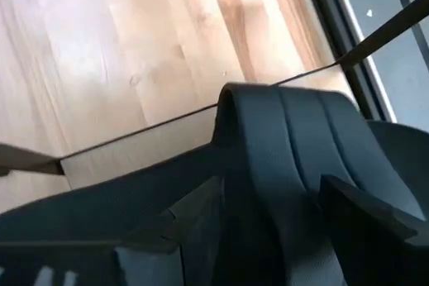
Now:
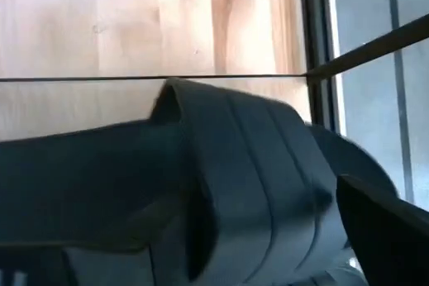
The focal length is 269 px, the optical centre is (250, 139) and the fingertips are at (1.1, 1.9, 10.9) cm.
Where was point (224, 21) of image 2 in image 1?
[241, 35]
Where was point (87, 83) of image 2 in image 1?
[145, 134]
